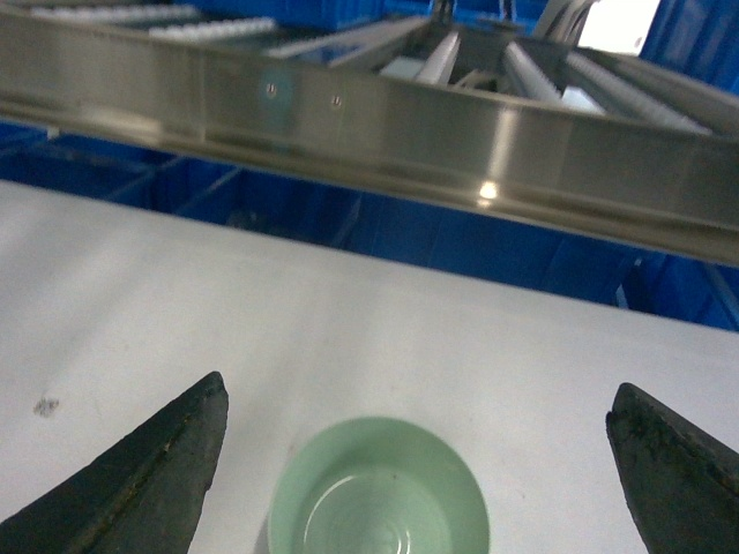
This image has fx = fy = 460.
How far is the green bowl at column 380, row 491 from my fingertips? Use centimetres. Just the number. 23.0
